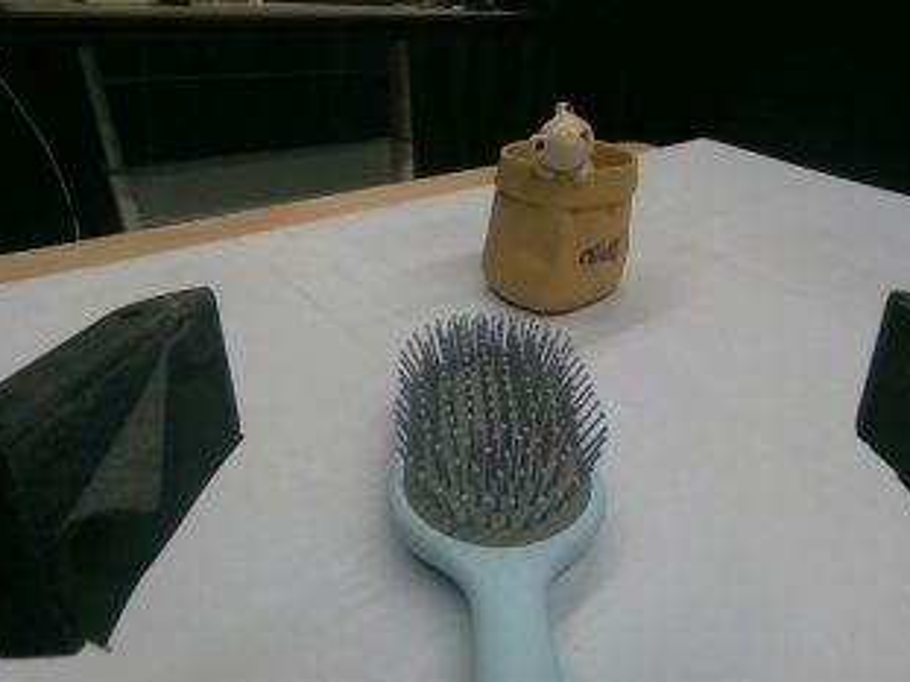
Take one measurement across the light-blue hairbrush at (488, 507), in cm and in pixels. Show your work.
True size ≈ 6.7 cm
Endpoints: (389, 504), (605, 512)
Apparent size = √((605 − 389)² + (512 − 504)²) = 216 px
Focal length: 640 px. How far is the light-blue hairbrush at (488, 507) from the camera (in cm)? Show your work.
Distance = focal length × true size / apparent size = 640 × 6.7 / 216 = 19.9 cm
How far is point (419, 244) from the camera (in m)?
0.422
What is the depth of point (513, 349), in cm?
25.0
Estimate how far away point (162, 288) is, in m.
0.345
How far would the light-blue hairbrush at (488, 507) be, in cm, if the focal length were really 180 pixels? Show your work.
Distance = focal length × true size / apparent size = 180 × 6.7 / 216 = 5.6 cm
